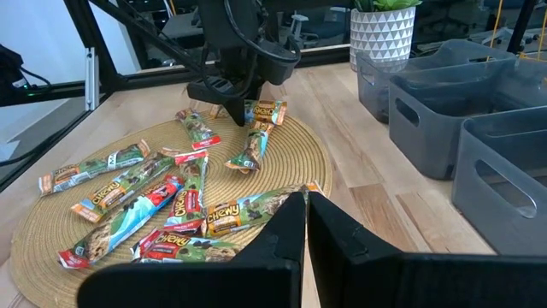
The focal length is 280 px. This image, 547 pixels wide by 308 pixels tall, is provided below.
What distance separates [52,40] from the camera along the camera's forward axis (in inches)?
80.40

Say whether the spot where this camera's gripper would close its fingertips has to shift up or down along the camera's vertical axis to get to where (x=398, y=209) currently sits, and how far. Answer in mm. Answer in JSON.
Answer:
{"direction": "down", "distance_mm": 35}

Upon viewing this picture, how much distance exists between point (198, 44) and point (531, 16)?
148.73 inches

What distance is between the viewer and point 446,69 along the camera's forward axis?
382 millimetres

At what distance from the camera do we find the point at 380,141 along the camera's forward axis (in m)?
0.38

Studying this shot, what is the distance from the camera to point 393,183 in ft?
1.01

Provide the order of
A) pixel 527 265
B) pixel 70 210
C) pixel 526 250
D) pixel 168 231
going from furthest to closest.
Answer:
pixel 70 210 > pixel 168 231 > pixel 526 250 > pixel 527 265

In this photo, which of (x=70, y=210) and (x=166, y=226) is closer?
(x=166, y=226)

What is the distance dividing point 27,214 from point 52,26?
2429mm

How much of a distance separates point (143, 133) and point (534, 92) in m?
0.58

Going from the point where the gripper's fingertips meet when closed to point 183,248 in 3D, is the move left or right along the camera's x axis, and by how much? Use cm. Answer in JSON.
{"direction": "left", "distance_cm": 9.2}

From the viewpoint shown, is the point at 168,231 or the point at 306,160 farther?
the point at 306,160

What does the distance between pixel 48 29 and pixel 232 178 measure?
250.6 centimetres

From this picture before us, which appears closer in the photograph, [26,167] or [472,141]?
[472,141]

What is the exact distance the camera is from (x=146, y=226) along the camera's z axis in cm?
28.7

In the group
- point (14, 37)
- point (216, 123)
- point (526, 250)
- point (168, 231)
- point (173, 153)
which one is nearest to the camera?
point (526, 250)

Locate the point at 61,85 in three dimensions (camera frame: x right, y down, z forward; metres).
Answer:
(-0.562, -0.181, 0.711)

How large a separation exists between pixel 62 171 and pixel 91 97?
0.31 meters

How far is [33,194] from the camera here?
1.173 feet

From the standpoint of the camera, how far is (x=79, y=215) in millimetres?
297

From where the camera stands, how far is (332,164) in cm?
35.0

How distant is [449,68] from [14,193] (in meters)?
0.61

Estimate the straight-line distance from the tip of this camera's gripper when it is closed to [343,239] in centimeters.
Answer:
4.4

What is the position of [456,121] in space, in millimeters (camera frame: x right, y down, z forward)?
(166, -32, 255)

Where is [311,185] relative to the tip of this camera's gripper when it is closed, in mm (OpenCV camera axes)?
(27, 14, 202)

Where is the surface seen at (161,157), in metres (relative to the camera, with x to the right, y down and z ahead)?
(-0.160, 0.003, 0.381)

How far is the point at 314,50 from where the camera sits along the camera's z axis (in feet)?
2.50
